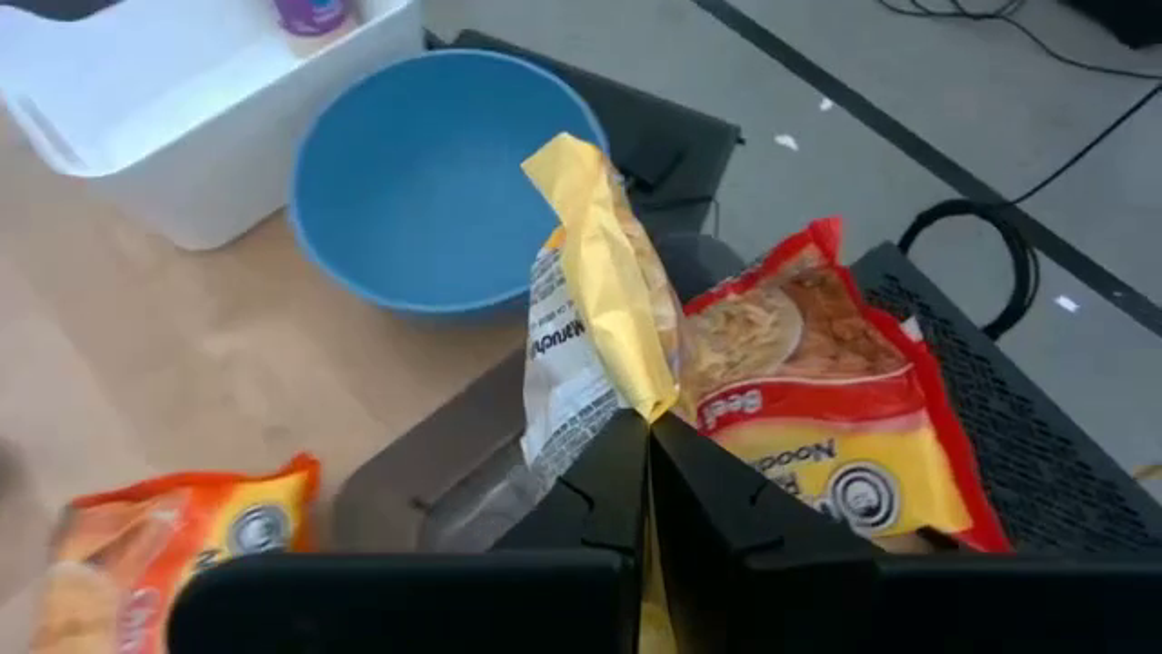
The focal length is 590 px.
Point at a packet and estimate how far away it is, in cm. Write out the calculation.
Pixel: (142, 535)
Edge pixels: (45, 581), (305, 542)
Span in pixels = sqrt((305 - 45)**2 + (581 - 542)**2) = 263 px
True span ~ 10.2 cm
Depth = focal length * true span / span in pixels = 590 * 10.2 / 263 = 22.9 cm
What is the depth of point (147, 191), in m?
0.272
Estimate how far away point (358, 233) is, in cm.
30.4
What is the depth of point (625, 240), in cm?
11.5
